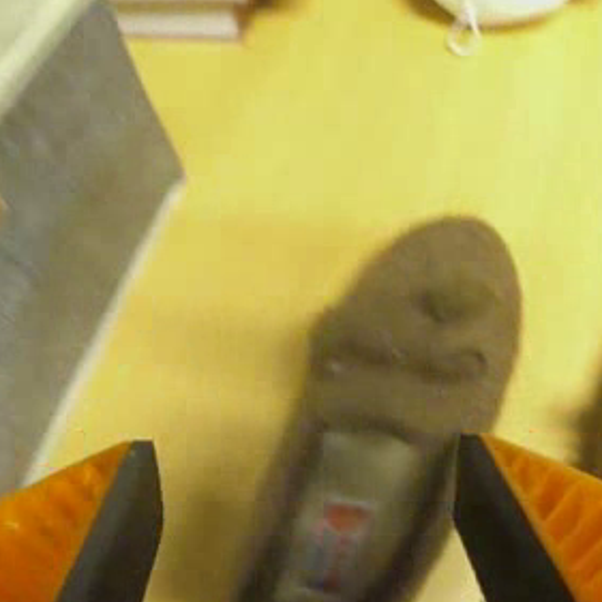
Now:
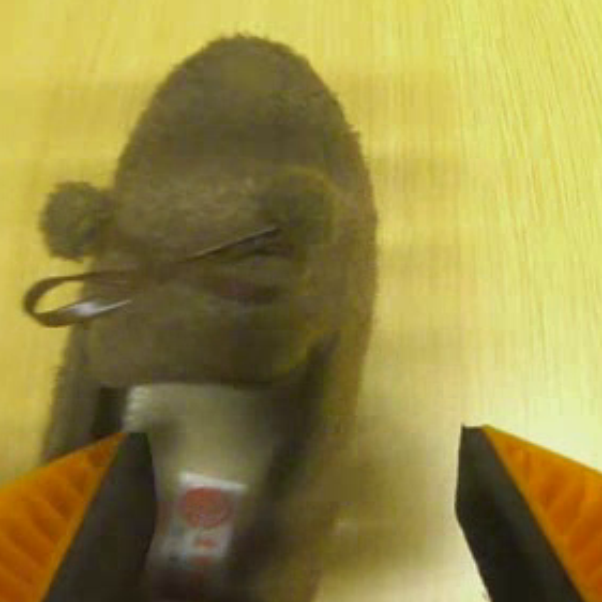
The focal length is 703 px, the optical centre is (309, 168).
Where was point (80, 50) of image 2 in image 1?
[554, 248]
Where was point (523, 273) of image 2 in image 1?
out of view
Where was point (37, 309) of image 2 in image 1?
hidden
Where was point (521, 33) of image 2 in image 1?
out of view
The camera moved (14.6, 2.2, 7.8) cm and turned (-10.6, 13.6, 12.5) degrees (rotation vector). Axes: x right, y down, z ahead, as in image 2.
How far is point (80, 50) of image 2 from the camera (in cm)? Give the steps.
In image 1: (554, 248)
Lens distortion: too large to triangulate
Depth by eye ≈ 29.9 cm
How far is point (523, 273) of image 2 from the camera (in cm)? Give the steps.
In image 1: out of view, so can't triangulate
Depth by eye ≈ 24.1 cm
